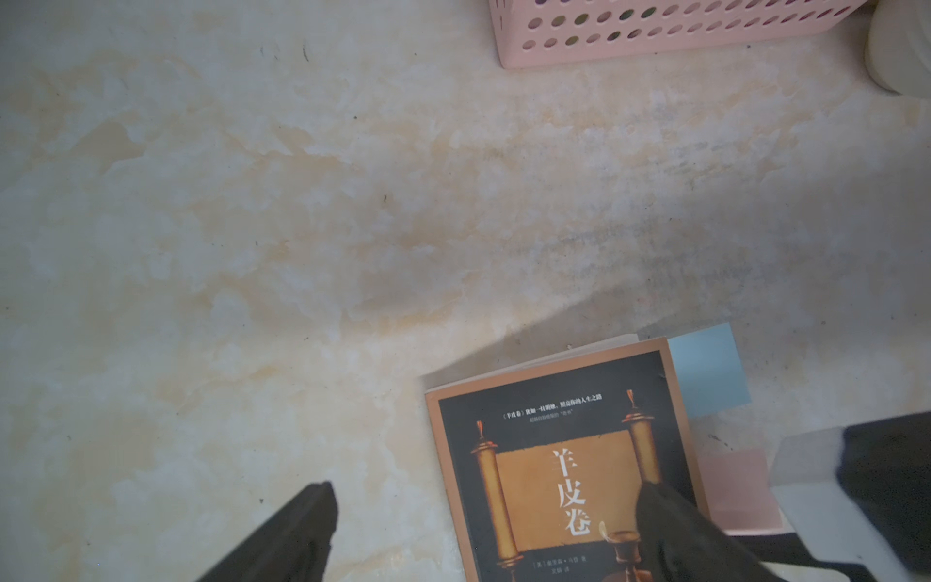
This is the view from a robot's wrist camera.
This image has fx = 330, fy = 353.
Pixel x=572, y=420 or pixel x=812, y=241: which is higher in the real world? Of pixel x=572, y=420 and pixel x=812, y=241, pixel x=572, y=420 is higher.
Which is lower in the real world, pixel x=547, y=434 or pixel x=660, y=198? The one that's lower is pixel x=660, y=198.
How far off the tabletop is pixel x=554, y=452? Measured up from the tabletop, pixel x=554, y=452 is at 38 millimeters.
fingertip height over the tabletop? The tool tip's height over the tabletop is 119 millimeters.
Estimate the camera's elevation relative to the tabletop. The camera is 217 millimeters above the tabletop.
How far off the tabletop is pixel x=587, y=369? Pixel x=587, y=369 is 46 millimeters above the tabletop.
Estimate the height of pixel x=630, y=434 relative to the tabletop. Measured up from the tabletop, pixel x=630, y=434 is at 47 millimeters.
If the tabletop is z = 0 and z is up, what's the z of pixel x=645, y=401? Measured up from the tabletop, pixel x=645, y=401 is at 49 millimeters.
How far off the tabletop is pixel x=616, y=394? Pixel x=616, y=394 is 47 millimeters above the tabletop.
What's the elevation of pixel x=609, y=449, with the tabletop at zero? Measured up from the tabletop, pixel x=609, y=449 is at 44 millimeters.
